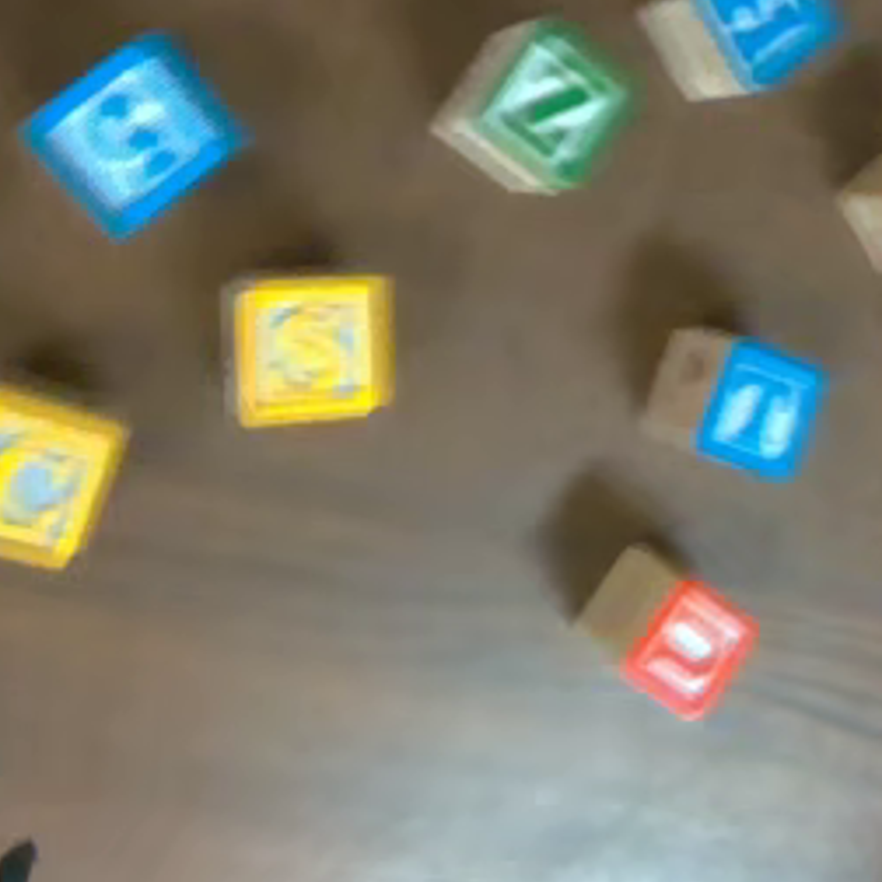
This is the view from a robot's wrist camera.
Query: Measure the width of the blue cube at x=134, y=134 from the image. (Unit: metres) Reply in plain English.
Result: The real-world width of the blue cube at x=134, y=134 is close to 0.035 m.
